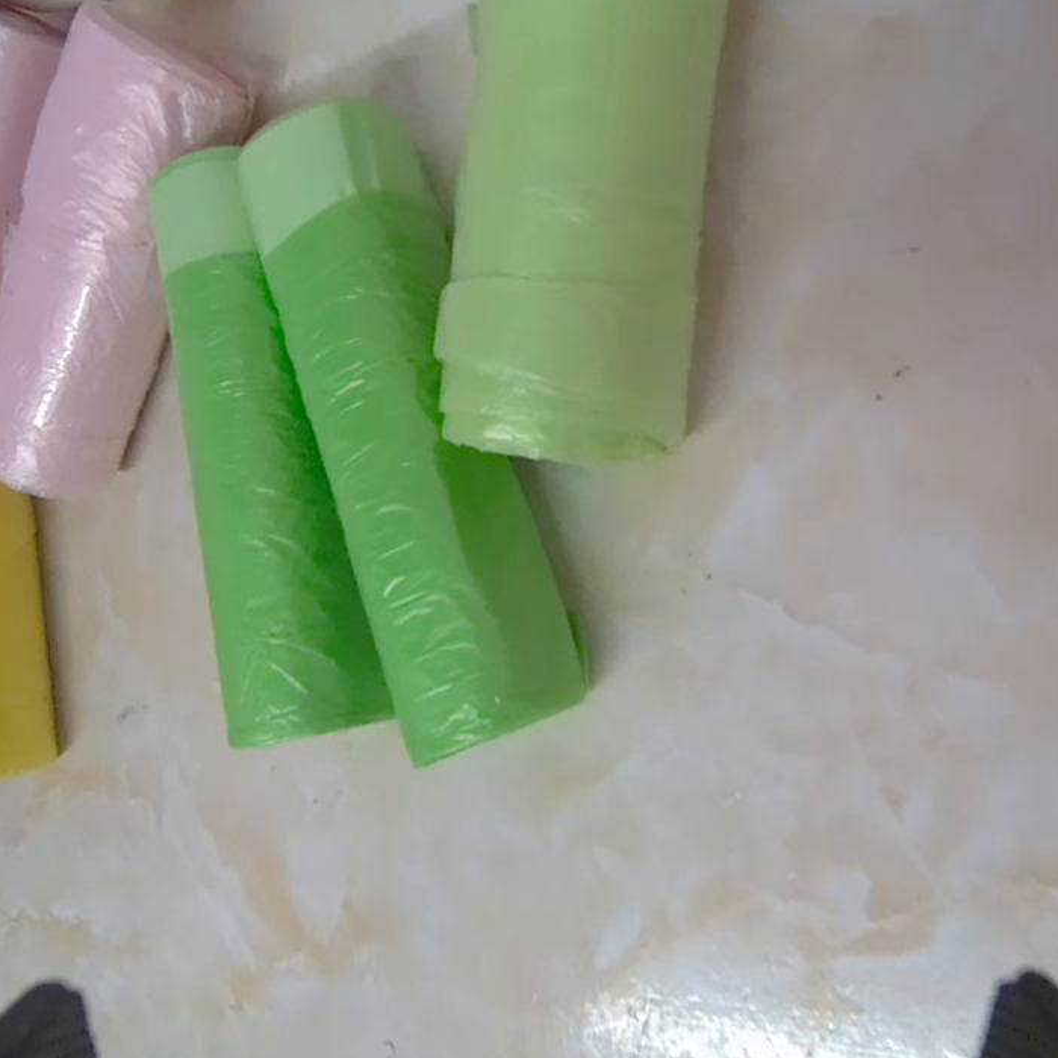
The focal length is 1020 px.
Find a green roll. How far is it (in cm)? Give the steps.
Position in the image: (476, 636)
Edges: (303, 110), (505, 732)
Span in pixels = sqrt((505 - 303)^2 + (732 - 110)^2) = 654 px
Real span: about 14.4 cm
Distance from the camera = focal length * real span / span in pixels = 1020 * 14.4 / 654 = 22.5 cm
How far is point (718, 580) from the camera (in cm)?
22.7
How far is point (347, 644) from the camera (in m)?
0.256
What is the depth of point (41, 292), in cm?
30.3
